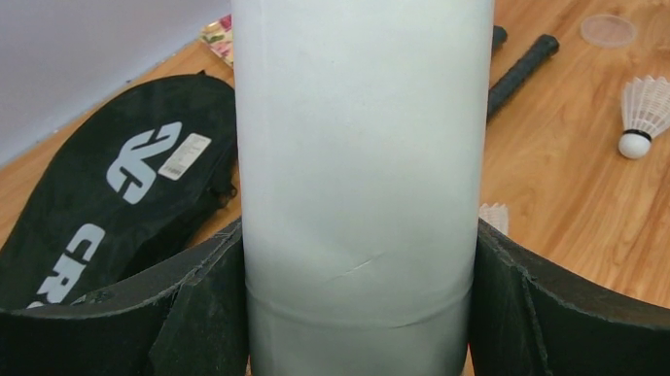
1. In the camera view, is neither 'the gripper is right of the racket handles' nor 'the racket handles is left of the gripper' false?
No.
2. In a selfie-style mirrored version of this photo, is the racket handles on the right side?
No.
